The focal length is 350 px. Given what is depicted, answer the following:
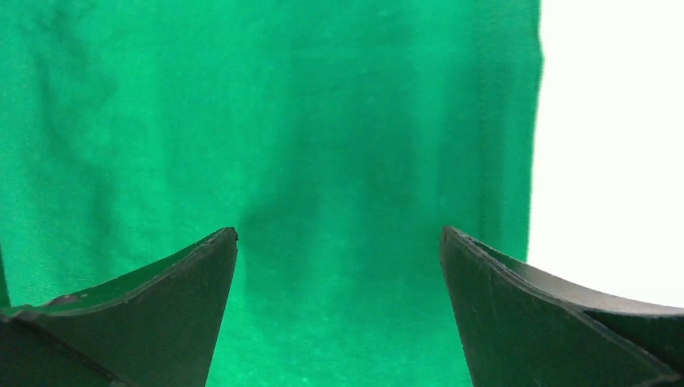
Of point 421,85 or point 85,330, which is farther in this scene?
point 421,85

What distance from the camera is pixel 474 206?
5.97 inches

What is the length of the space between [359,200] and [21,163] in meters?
0.160

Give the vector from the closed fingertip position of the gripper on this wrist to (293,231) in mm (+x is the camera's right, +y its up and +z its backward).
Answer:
(-20, 0, -9)

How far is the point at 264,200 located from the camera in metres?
0.157

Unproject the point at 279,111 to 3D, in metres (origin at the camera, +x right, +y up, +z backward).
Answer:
(-0.027, 0.036, -0.152)

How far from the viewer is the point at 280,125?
153 mm

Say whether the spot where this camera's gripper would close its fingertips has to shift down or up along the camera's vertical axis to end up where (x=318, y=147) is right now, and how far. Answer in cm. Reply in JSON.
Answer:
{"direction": "up", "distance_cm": 3.8}

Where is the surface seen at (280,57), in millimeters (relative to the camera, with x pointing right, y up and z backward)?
(-26, 59, -149)

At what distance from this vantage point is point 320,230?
0.517ft

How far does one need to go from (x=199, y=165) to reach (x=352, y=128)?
0.071m

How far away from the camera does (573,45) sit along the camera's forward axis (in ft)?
0.474

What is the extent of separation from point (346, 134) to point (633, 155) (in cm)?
12.3

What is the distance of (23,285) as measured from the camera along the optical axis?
171 mm

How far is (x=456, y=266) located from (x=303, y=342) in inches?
3.27

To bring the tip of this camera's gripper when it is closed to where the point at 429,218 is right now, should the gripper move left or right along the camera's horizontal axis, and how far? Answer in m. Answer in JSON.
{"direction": "right", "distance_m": 0.040}

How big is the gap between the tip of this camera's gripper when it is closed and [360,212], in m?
0.015

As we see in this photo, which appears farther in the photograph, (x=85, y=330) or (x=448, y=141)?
(x=448, y=141)

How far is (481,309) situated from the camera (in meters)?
0.105

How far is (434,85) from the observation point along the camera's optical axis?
14.6 cm

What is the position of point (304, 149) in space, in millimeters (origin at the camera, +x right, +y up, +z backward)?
(-16, 20, -153)

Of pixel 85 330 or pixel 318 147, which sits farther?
pixel 318 147

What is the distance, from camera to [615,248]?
0.152 metres

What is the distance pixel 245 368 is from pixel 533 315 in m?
0.140

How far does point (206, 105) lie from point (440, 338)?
0.150 metres
